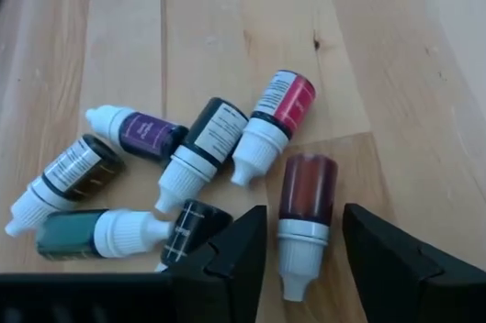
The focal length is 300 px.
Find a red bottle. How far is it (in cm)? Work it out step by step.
Position in the image: (306, 206)
Opposite edges: (295, 301), (312, 155)
Size in the image = √((312 - 295)² + (301 - 155)²) = 147 px
Physical size ≈ 4.9 cm
Depth = focal length × physical size / size in the image = 300 × 4.9 / 147 = 10.0 cm
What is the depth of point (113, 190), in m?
0.13
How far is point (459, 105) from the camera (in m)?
0.12
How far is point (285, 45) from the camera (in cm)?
14.2
